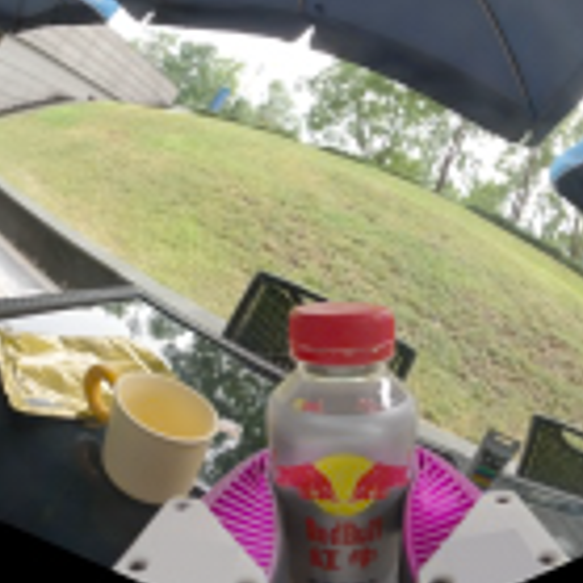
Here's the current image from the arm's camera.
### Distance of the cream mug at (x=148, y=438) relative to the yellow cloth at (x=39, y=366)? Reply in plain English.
Roughly 0.7 ft.

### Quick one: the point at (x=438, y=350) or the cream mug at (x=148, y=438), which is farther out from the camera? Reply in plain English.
The point at (x=438, y=350), it's more distant.

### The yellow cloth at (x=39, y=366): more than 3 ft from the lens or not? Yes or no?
no

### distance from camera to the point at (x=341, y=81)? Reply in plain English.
About 13.6 ft from the camera.

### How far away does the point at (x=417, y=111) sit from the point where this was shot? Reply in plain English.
The camera is 13.0 ft from the point at (x=417, y=111).

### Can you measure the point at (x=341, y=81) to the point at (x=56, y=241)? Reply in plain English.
It comes to 12.4 ft.

